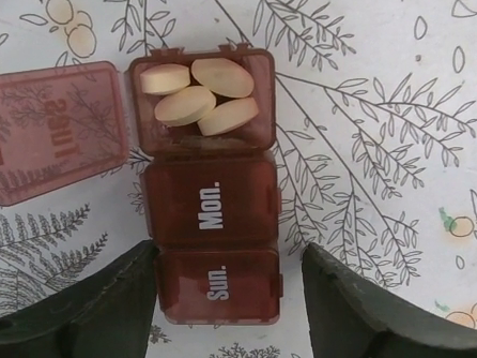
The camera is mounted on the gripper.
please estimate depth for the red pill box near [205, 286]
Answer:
It's roughly 5.2 inches from the lens.
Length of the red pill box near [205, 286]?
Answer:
I'd guess 1.6 inches.
